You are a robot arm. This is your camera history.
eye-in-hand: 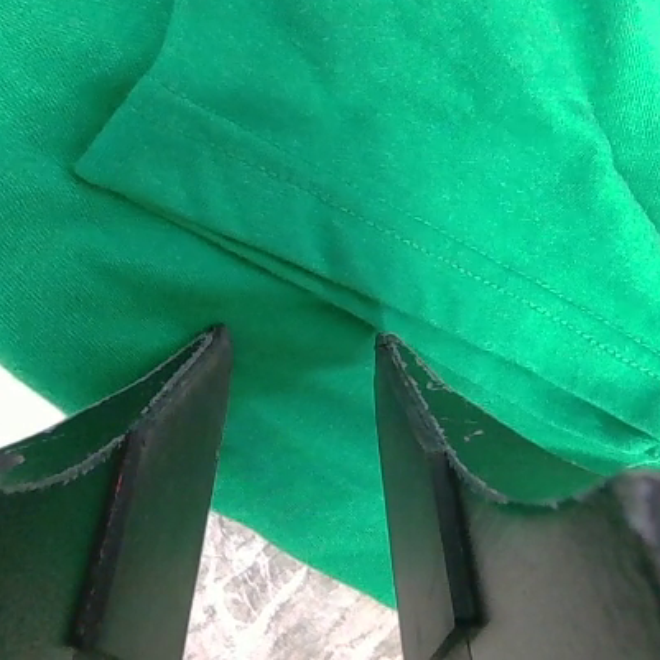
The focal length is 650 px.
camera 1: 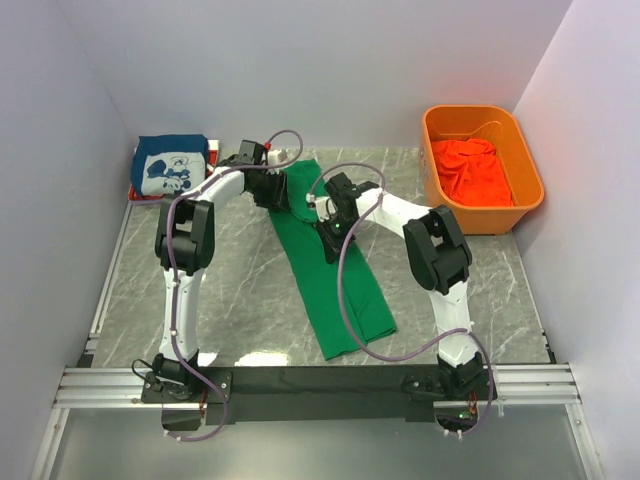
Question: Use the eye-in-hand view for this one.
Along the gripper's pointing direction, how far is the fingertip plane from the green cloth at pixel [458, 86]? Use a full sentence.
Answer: The along-axis distance from the fingertips to the green cloth at pixel [458, 86] works out to 1.8 inches.

